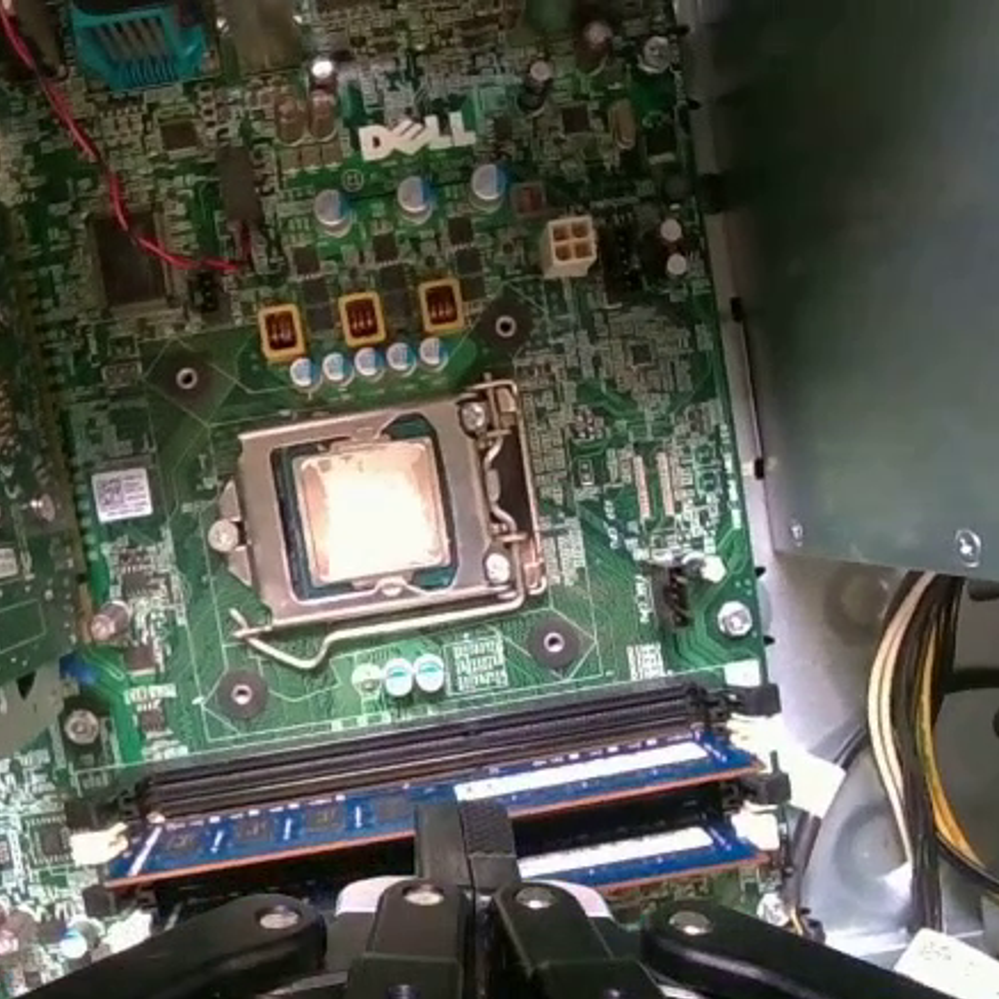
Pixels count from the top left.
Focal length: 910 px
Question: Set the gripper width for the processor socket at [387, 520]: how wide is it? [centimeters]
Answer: 5.1 centimeters

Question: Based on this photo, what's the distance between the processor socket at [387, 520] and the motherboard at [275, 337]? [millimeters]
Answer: 48 millimeters

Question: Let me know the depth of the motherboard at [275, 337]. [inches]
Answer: 8.0 inches

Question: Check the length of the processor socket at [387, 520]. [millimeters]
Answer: 73 millimeters

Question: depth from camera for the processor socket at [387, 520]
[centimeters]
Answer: 20.7 centimeters

